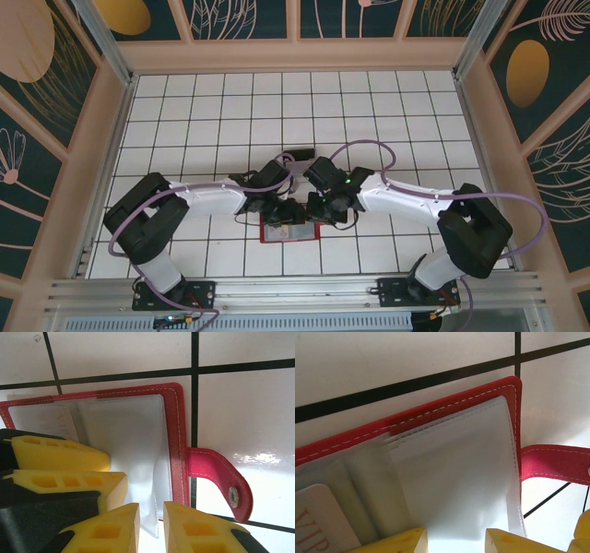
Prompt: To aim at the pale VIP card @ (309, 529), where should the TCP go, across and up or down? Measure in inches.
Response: left 1.6 inches, up 1.1 inches

